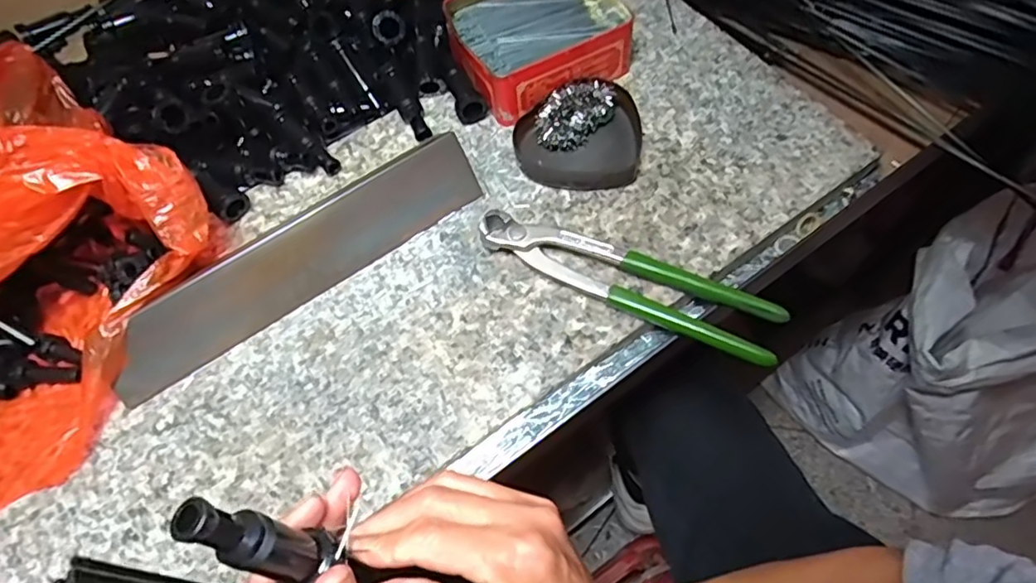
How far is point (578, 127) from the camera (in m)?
0.455
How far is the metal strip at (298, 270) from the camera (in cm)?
42.1
